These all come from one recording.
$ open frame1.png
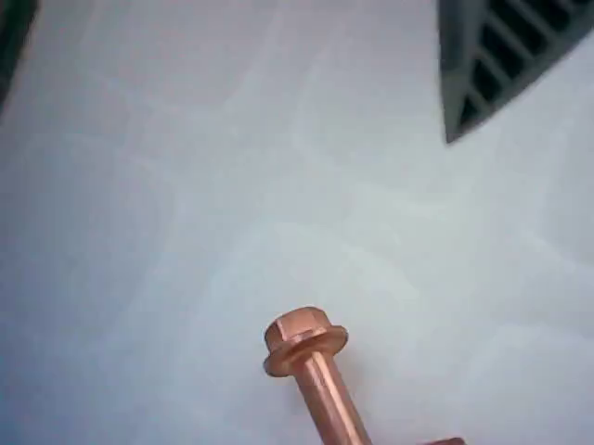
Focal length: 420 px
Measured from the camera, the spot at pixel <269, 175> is 230 mm away.
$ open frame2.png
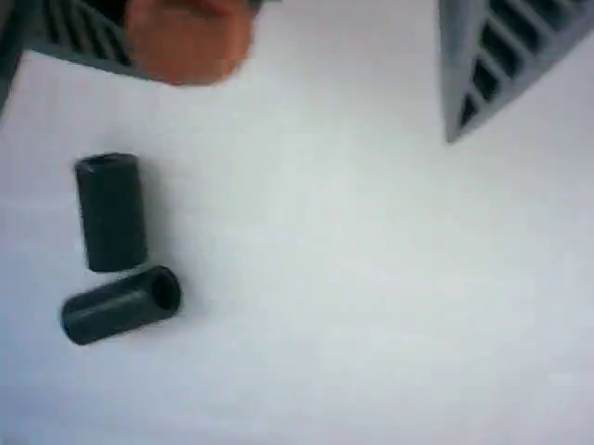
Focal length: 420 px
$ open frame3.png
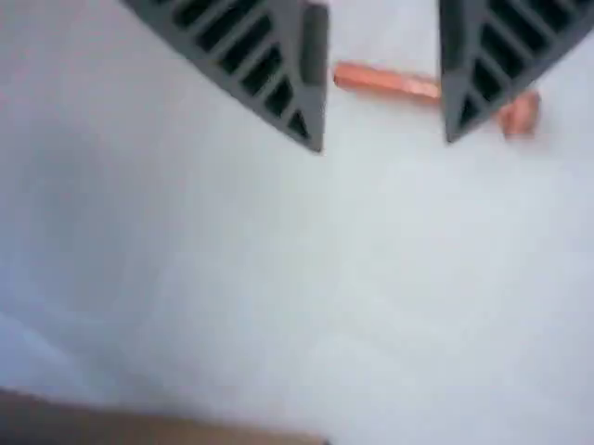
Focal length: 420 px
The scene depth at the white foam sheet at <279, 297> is 326 mm.
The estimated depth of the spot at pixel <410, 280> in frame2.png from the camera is 247 mm.
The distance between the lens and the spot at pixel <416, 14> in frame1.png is 214 mm.
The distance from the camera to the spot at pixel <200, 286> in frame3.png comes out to 317 mm.
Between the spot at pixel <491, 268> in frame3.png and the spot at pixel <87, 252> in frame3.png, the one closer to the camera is the spot at pixel <87, 252> in frame3.png.
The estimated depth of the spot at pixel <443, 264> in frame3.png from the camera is 355 mm.
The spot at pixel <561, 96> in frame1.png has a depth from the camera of 224 mm.
